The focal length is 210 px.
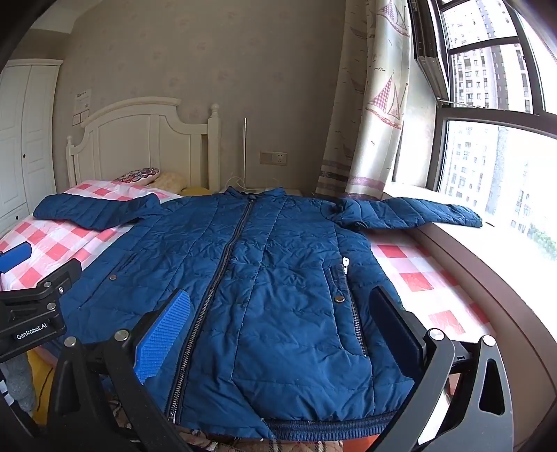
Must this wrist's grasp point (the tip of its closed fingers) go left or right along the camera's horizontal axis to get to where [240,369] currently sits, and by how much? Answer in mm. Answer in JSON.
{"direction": "left", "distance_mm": 34}

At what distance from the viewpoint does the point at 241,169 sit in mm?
1305

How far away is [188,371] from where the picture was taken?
0.145 meters

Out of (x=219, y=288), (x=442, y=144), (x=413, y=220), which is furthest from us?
(x=442, y=144)

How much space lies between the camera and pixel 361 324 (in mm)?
214

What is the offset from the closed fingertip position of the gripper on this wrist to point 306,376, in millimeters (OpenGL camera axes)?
(21, -86, -19)

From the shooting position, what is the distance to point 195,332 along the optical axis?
189 mm

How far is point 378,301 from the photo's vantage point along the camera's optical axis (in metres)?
0.094

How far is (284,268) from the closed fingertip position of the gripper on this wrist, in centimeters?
18.2

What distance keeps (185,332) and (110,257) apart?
0.239m

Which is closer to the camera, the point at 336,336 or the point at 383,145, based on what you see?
the point at 336,336

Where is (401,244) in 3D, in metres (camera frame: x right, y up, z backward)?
(0.285, -0.034, -0.446)

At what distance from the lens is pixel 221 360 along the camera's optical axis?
0.156 meters

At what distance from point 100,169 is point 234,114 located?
1129mm

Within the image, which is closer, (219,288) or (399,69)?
(219,288)

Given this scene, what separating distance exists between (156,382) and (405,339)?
192mm

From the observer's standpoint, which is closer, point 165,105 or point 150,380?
point 150,380

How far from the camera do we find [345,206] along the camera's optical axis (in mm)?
503

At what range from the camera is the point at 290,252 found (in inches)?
13.66

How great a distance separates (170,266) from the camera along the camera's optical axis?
0.930ft

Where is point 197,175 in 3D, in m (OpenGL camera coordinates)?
(-0.526, 0.348, -1.274)

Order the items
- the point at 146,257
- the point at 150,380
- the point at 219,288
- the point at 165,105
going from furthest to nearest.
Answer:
1. the point at 165,105
2. the point at 146,257
3. the point at 219,288
4. the point at 150,380

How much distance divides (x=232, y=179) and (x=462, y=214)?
48.77 inches

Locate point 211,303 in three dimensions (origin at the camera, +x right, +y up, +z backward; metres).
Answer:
(-0.081, -0.086, -0.234)

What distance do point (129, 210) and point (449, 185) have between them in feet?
4.034

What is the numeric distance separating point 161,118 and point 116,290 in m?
1.309

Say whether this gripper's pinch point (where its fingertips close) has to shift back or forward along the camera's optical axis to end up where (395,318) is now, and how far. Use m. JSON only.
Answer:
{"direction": "back", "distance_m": 0.053}
